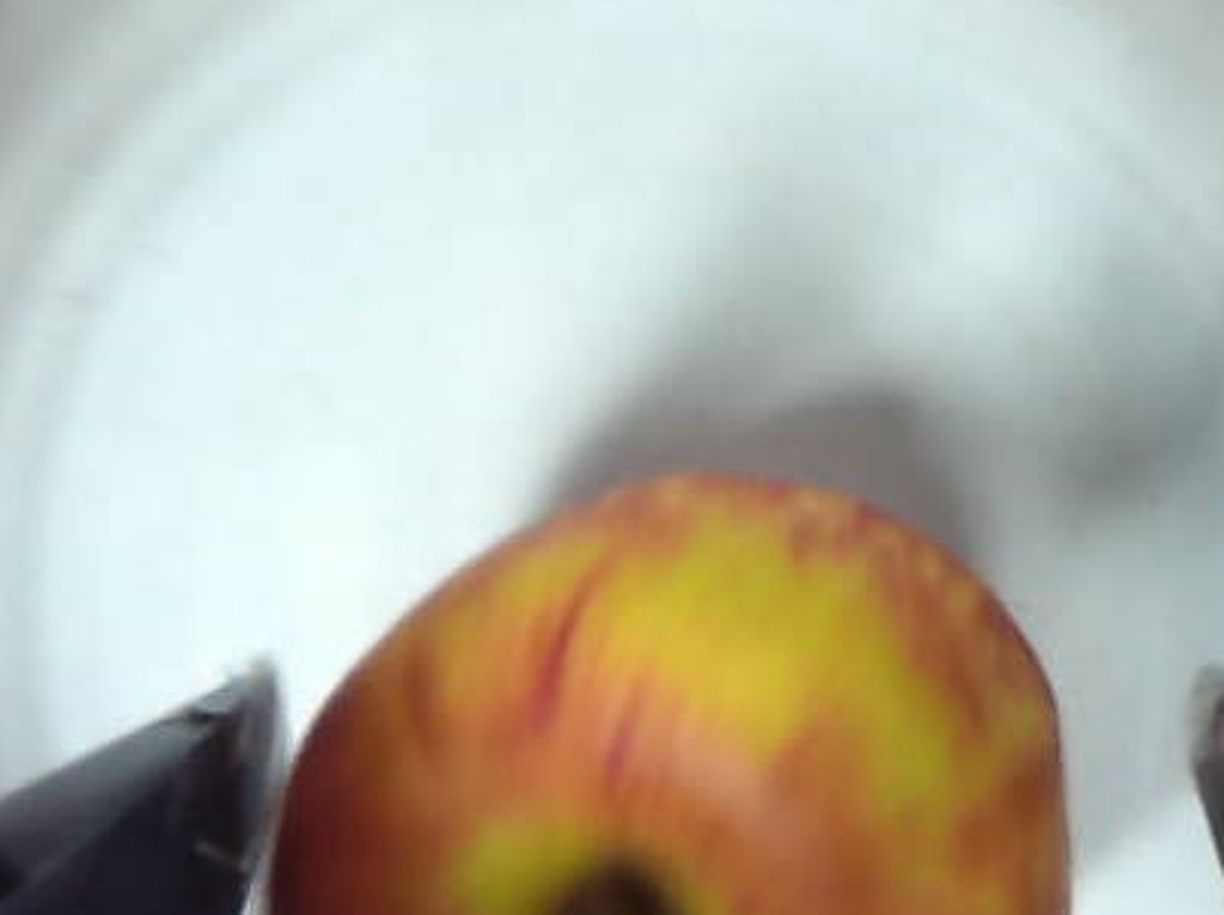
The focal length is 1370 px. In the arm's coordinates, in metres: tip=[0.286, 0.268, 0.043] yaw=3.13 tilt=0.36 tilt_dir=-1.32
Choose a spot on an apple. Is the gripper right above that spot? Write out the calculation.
Apple: pixel (694, 846)
Where the gripper would land: (743, 707)
Gap right in the image ≈ 0.000 m
Gap up in the image ≈ -0.002 m
Image right, in the arm's axes = (cos(yaw), sin(yaw)) = (cos(3.13), sin(3.13)) = (-1.000, 0.012)
Image up, in the arm's axes = (-sin(yaw), cos(yaw)) = (-0.012, -1.000)
Move = gap right × image right + gap up × image up = 0.000 × (-1.000, 0.012) + (-0.002) × (-0.012, -1.000) = (0.000, 0.002) m
New position = tip + move = (0.286, 0.268) + (0.000, 0.002) = (0.286, 0.270) m
Length of the move = √(0.000² + 0.002²) = 0.002 m
Lined up (within 0.02 m)? 0.002 < 0.02, so yes
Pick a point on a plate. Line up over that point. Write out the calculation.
Plate: pixel (663, 80)
Where the gripper would land: (743, 707)
Gap right in the image ≈ -0.012 m
Gap up in the image ≈ 0.067 m
Image right, in the arm's axes = (cos(yaw), sin(yaw)) = (cos(3.13), sin(3.13)) = (-1.000, 0.012)
Image up, in the arm's axes = (-sin(yaw), cos(yaw)) = (-0.012, -1.000)
Move = gap right × image right + gap up × image up = -0.012 × (-1.000, 0.012) + 0.067 × (-0.012, -1.000) = (0.011, -0.067) m
New position = tip + move = (0.286, 0.268) + (0.011, -0.067) = (0.297, 0.201) m
Length of the move = √(0.011² + (-0.067)²) = 0.068 m
Lined up already (within 0.02 m)? 0.068 ≥ 0.02, so no
